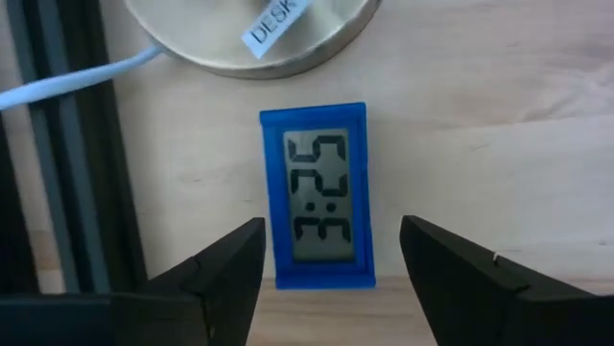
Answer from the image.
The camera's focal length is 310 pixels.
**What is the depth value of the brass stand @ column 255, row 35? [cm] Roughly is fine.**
The camera is 10 cm from the brass stand @ column 255, row 35.

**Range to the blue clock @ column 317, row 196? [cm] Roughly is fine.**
11 cm, roughly.

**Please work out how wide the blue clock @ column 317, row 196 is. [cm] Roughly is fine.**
roughly 3 cm

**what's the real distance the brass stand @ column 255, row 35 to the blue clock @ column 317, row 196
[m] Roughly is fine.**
It comes to 0.06 m.

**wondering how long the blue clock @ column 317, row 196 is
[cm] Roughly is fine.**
Somewhere around 6 cm.

